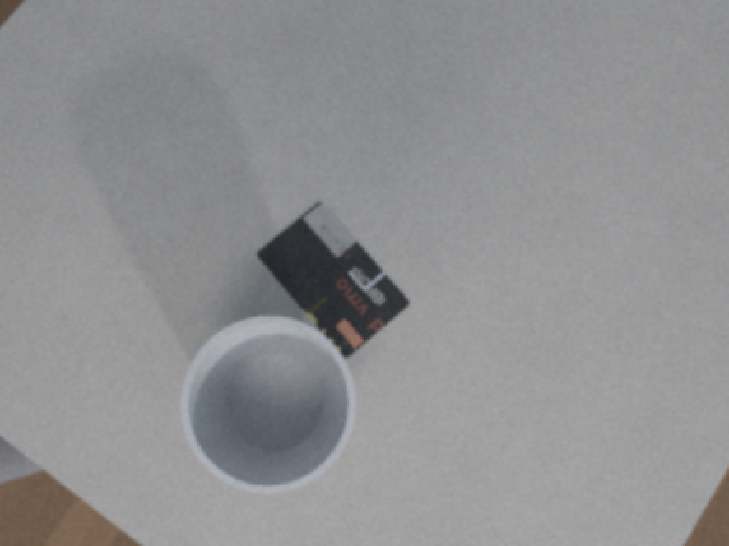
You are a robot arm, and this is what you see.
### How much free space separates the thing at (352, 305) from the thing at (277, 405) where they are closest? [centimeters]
about 1.7 cm

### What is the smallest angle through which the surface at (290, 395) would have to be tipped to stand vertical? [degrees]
about 90°

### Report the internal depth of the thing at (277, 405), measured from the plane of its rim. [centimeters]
about 7.2 cm

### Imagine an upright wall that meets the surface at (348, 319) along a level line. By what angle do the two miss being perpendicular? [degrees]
about 0°

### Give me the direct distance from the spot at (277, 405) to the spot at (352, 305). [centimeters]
about 7.6 cm

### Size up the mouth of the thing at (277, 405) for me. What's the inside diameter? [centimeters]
about 7.6 cm

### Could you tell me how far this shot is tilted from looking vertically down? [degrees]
about 13°

